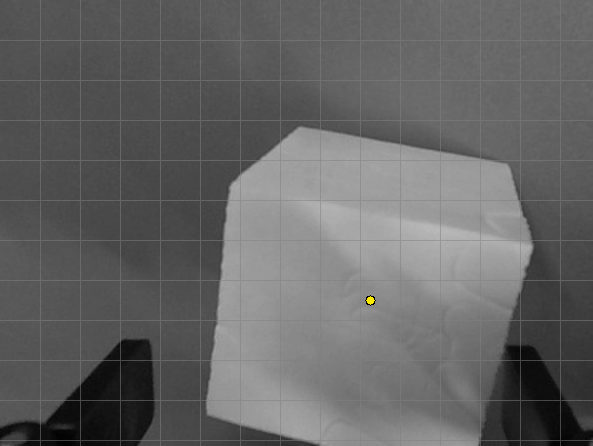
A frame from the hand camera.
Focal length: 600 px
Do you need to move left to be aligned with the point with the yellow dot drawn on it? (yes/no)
no
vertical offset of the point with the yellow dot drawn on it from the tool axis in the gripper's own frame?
up by 3.4cm
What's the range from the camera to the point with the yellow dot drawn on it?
12.6cm
